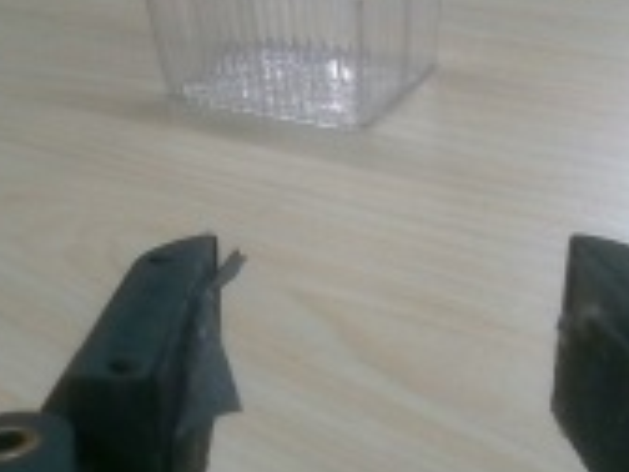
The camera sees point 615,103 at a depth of 13 in.
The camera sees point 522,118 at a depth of 13 in.
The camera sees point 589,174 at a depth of 11 in.
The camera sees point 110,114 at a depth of 14 in.
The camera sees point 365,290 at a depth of 9 in.
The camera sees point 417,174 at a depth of 11 in.
